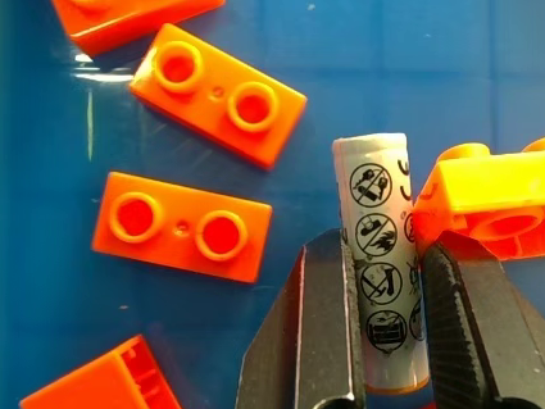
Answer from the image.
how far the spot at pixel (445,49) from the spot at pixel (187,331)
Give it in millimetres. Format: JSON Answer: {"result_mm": 93}
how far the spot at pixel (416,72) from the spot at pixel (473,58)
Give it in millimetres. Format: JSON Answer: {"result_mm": 16}
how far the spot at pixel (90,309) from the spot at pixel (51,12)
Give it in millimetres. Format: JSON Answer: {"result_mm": 68}
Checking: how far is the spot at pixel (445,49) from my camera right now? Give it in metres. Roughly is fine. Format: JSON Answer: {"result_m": 0.13}
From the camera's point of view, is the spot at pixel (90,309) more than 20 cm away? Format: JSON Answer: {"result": false}
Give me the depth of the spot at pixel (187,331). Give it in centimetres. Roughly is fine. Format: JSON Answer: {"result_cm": 12}
